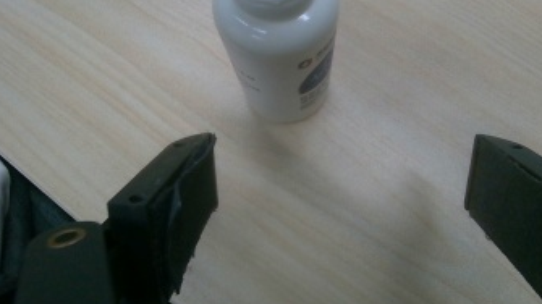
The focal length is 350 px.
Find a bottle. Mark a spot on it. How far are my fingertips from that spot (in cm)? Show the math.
Where the fingertips would meet: pixel (336, 149), depth ≈ 11.2 cm
Bottle: pixel (277, 41), depth ≈ 7.6 cm
Forward = object depth - fingertip depth = 7.6 - 11.2 = -3.6 cm
Right of the fingertips ≈ -1.5 cm
Down from the fingertips ≈ -2.5 cm
Distance = sqrt(forward^2 + right^2 + down^2) = sqrt((-3.6)^2 + (-1.5)^2 + (-2.5)^2) = 4.6 cm
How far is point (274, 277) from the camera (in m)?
0.112
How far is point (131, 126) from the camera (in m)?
0.126
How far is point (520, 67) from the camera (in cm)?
13.5
